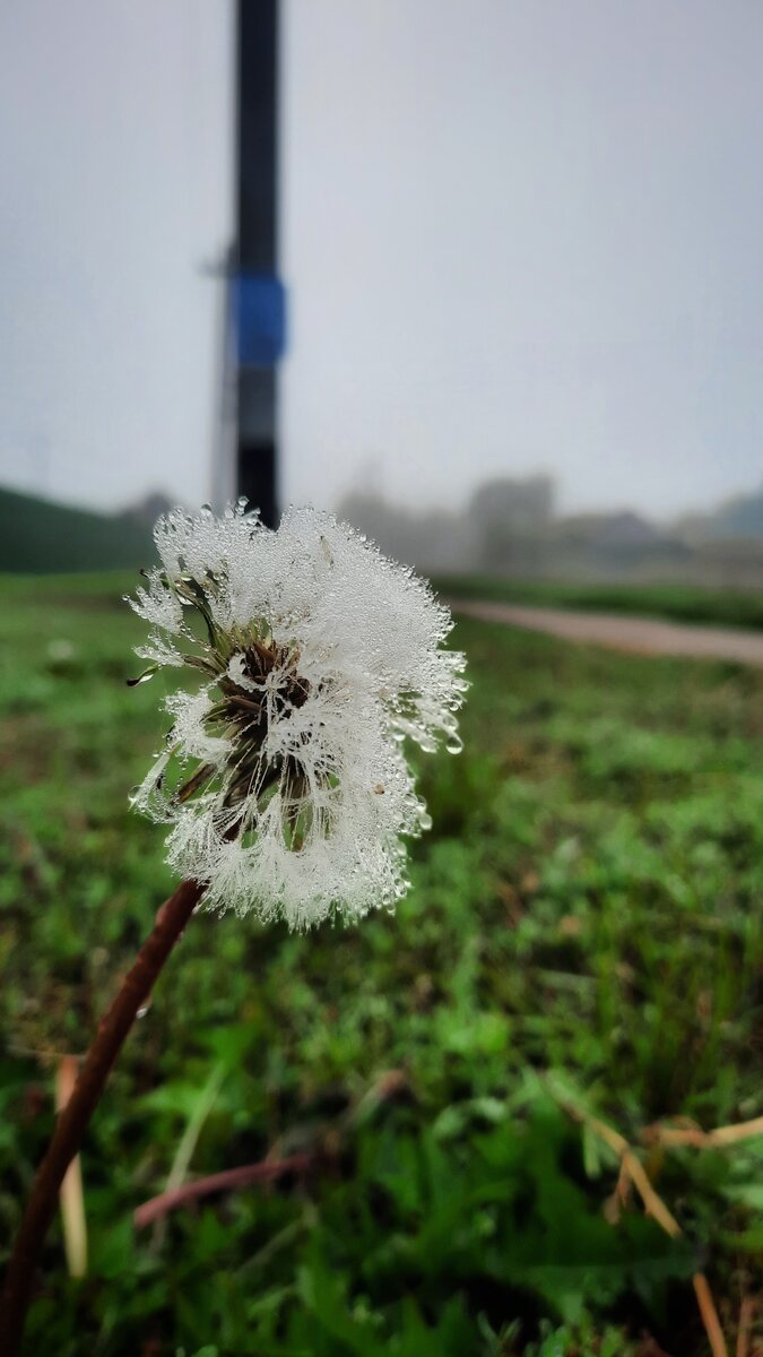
> In the actual world, the surface at (361, 711) is how far from the blue tape on pole at (260, 319)? In meters, please. Digits only.
3.92
> So how far away from us is the blue tape on pole in this picture? In meters, please. Digits only.
4.90
> Which is the more distant of the surface at (427, 960) and the surface at (205, 638)?
surface at (427, 960)
